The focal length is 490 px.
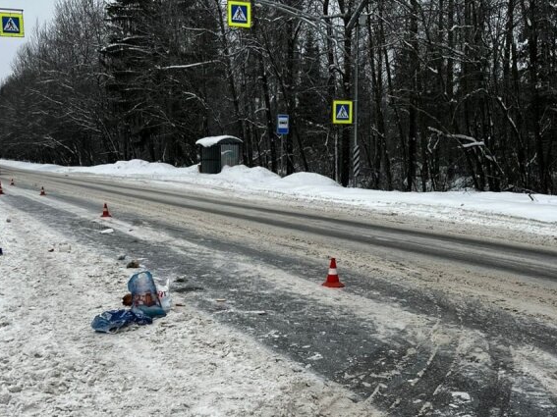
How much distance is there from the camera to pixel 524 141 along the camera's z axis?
21950 millimetres

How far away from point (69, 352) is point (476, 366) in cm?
306

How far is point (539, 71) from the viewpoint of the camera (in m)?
18.8

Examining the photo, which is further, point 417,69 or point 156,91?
point 156,91

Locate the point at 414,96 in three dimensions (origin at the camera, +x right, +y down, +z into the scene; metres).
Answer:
(6.14, -5.07, 21.86)

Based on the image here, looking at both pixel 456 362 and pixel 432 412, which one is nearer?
pixel 432 412

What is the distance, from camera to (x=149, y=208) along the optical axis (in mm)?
13635

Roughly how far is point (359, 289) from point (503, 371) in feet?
7.36

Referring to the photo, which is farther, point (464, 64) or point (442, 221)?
point (464, 64)

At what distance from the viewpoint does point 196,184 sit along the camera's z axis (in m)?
23.2

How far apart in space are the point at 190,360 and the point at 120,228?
6898mm

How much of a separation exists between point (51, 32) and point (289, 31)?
44382 mm

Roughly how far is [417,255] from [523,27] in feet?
48.8

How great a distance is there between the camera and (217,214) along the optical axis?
41.1 feet

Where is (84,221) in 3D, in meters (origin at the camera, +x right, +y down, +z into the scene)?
(-4.30, 0.28, 10.95)

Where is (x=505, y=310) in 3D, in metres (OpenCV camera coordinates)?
(2.27, 1.02, 4.80)

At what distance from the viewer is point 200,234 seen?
30.5 ft

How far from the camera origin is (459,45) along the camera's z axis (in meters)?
20.0

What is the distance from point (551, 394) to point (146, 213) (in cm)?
1080

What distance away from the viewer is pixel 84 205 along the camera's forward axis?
14142mm

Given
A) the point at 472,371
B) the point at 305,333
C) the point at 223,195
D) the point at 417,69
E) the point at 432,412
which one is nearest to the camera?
the point at 432,412

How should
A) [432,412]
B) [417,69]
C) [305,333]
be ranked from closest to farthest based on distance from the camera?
[432,412] < [305,333] < [417,69]

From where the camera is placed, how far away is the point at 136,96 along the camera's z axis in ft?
125
